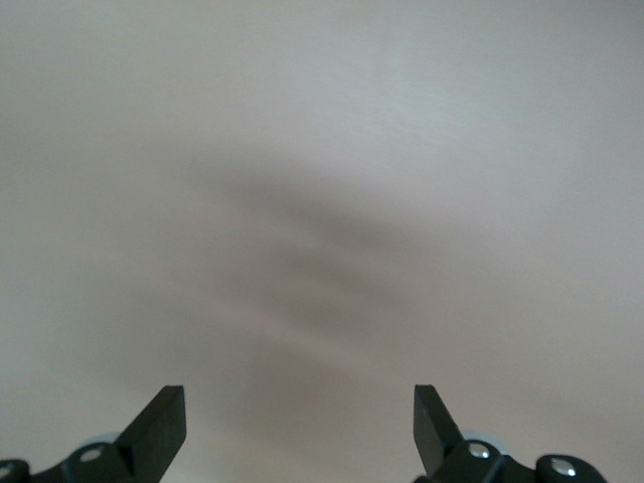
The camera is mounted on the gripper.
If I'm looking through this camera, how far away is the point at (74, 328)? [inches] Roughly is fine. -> 17
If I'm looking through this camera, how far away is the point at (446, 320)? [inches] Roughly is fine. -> 15
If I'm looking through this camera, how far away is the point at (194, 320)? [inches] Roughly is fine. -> 16
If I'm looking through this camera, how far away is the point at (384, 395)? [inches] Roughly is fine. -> 17
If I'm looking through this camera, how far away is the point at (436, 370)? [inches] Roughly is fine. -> 16
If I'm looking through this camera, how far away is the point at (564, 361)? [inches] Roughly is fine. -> 16
